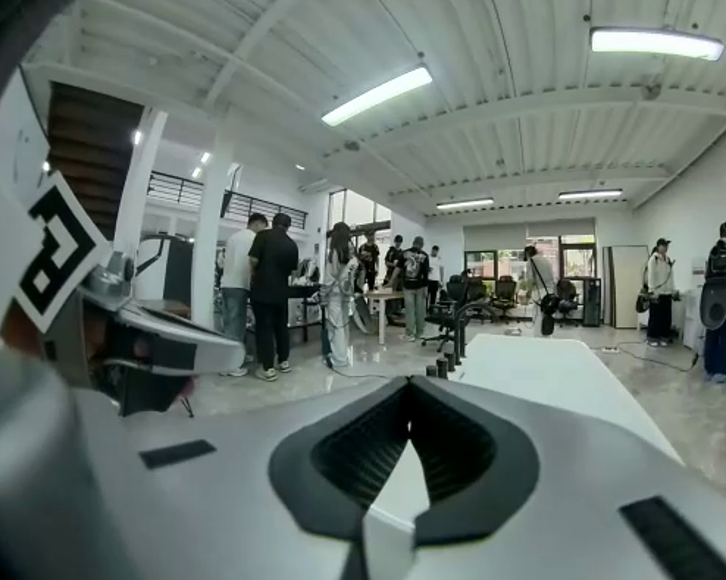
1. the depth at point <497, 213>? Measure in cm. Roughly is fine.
Approximately 436 centimetres.
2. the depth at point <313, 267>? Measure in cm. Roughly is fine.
Approximately 821 centimetres.
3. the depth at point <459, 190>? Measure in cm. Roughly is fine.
Approximately 379 centimetres.
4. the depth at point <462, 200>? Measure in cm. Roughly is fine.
Approximately 401 centimetres.
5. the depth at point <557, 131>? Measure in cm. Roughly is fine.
Approximately 171 centimetres.
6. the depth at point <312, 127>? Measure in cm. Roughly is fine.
Approximately 255 centimetres.
